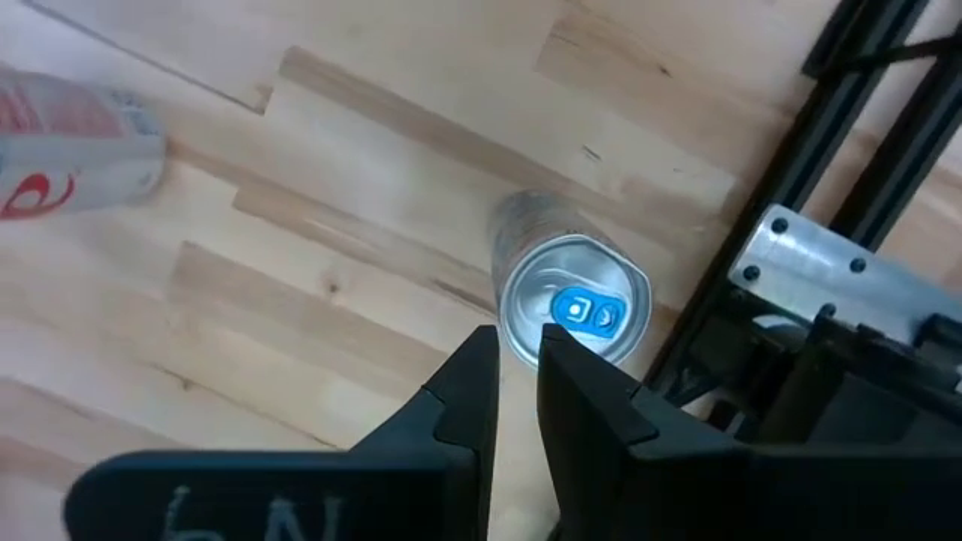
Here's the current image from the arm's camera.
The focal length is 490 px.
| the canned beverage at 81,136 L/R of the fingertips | left |
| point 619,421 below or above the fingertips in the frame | below |
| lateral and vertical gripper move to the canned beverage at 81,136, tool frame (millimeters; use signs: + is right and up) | [-187, 36] |
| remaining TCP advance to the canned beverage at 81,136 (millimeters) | 126 |
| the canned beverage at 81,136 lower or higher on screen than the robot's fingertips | higher |
